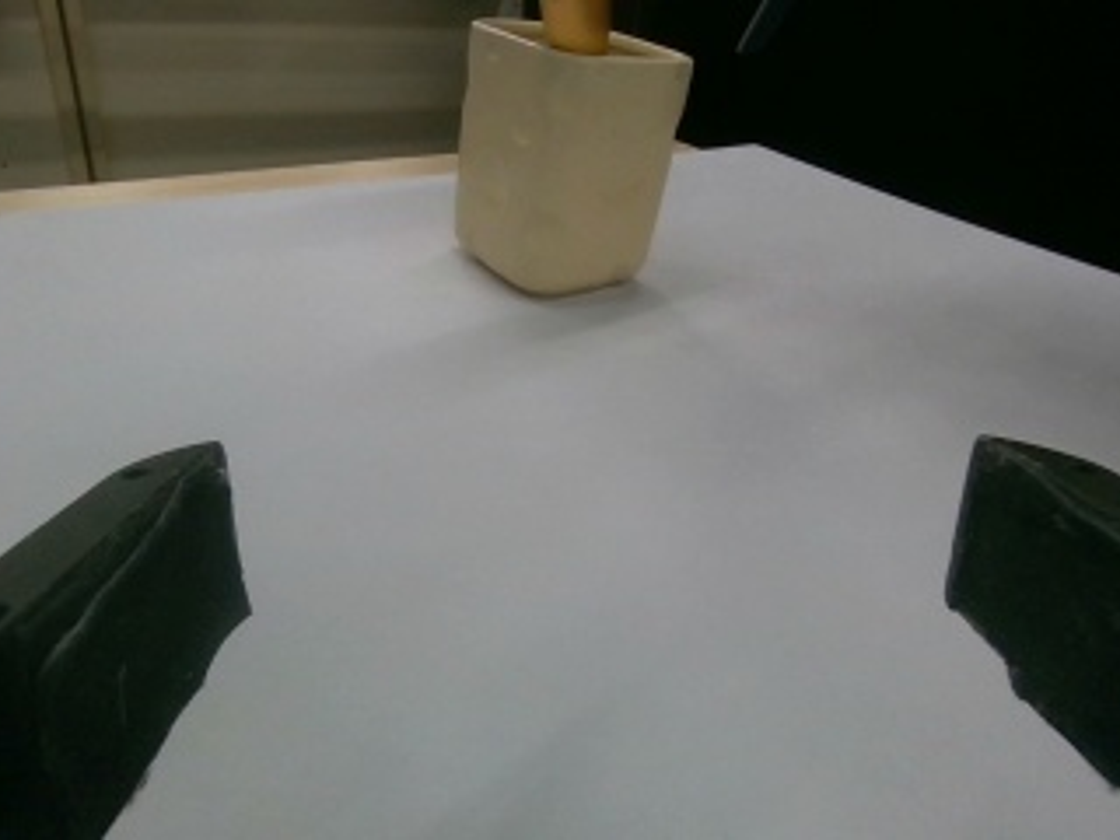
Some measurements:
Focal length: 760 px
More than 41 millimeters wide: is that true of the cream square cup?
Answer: yep
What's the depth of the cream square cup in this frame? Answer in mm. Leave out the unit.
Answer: 310
